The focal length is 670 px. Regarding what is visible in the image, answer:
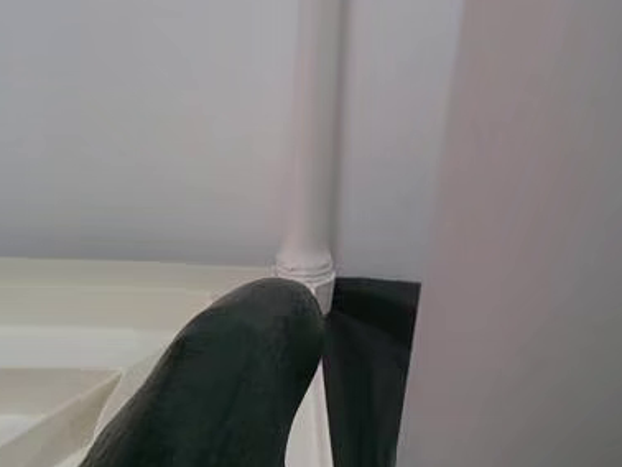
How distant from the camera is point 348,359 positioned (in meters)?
0.54

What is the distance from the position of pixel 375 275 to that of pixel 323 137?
0.13 m

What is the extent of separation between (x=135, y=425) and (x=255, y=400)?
12mm

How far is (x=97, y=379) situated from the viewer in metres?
0.49

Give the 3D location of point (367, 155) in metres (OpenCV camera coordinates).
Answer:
(0.047, -0.065, 0.546)

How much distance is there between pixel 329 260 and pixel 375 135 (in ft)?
0.37

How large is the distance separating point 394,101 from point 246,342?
47.9 cm

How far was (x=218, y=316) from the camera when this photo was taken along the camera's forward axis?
8.4cm

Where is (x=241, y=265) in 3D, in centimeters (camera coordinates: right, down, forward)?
(-5.8, 2.6, 56.9)

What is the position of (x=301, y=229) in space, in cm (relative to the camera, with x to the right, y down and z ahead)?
(-0.7, -0.4, 55.9)

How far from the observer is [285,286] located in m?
0.10

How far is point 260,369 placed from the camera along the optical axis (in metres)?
0.07

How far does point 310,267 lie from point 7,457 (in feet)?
0.84

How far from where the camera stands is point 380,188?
55.2 centimetres

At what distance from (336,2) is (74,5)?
200 mm

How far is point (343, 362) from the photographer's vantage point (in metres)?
0.53

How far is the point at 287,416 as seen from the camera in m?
0.08

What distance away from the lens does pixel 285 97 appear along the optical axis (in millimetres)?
533
